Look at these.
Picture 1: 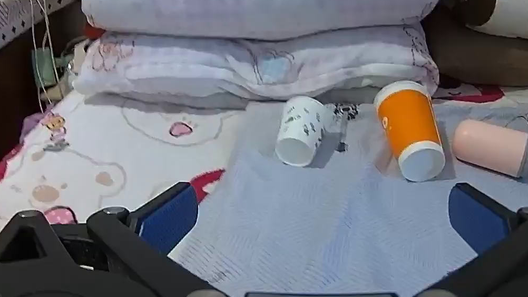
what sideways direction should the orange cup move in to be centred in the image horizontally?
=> left
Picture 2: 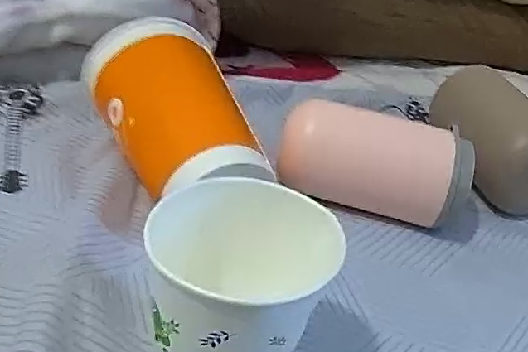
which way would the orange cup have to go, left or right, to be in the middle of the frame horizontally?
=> right
